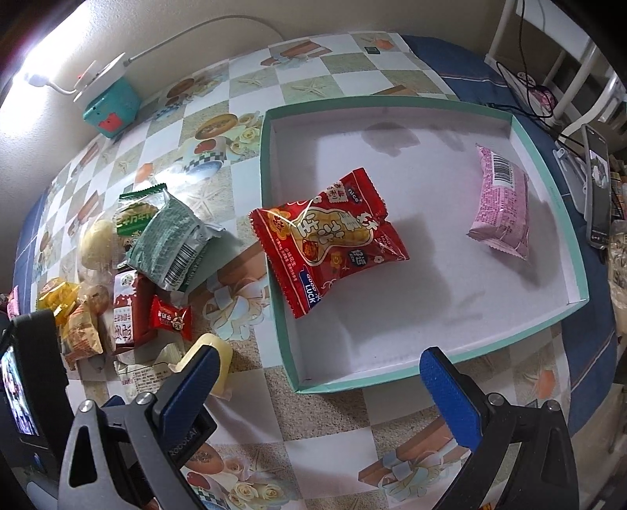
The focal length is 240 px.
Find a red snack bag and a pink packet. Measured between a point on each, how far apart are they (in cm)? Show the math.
Red snack bag: pixel (316, 241), depth ~ 13.7 cm
Pink packet: pixel (501, 220), depth ~ 14.0 cm
Gap across the image ~ 14.2 cm
Depth gap = 14.0 - 13.7 = 0.3 cm
Total distance = sqrt(gap across the image**2 + depth gap**2) = sqrt(14.2**2 + 0.3**2) = 14.2 cm
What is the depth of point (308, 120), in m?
0.196
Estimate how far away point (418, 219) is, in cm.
17.9
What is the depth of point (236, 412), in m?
0.160
